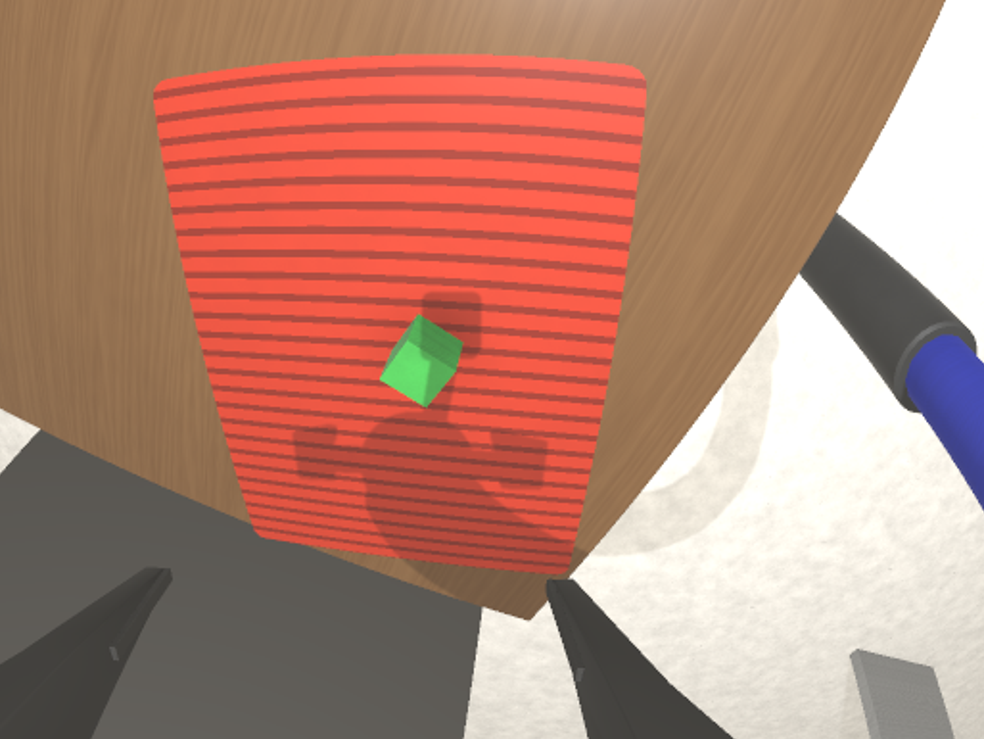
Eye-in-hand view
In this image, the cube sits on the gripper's right.
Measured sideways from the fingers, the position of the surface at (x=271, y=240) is 9.6 cm left.
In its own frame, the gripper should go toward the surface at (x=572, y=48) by 11.0 cm right and 21.4 cm up.
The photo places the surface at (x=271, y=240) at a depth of 42.2 cm.
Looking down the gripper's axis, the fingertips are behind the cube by 27.7 cm.
